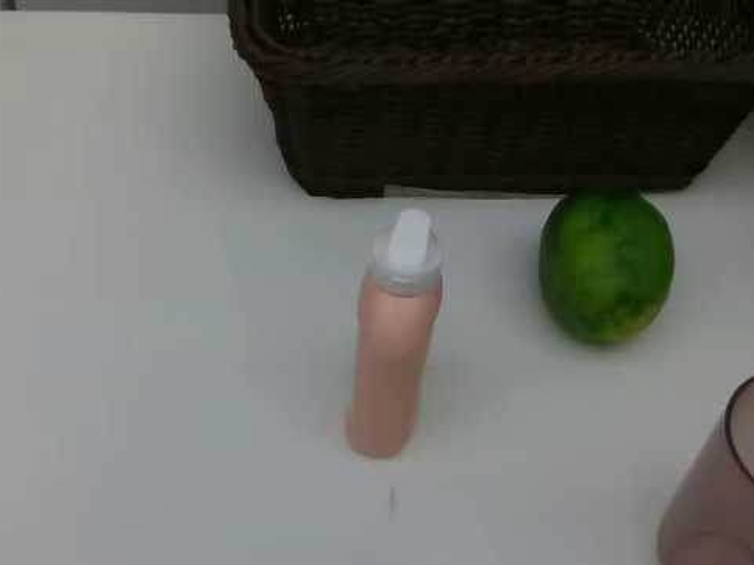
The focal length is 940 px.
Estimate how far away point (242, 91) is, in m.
0.582
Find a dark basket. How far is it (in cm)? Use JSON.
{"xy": [514, 110], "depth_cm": 48.0}
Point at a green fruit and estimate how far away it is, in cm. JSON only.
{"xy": [606, 266], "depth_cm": 44.2}
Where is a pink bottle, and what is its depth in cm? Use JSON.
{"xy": [392, 345], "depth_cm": 36.8}
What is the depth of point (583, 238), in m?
0.451
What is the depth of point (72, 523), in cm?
40.5
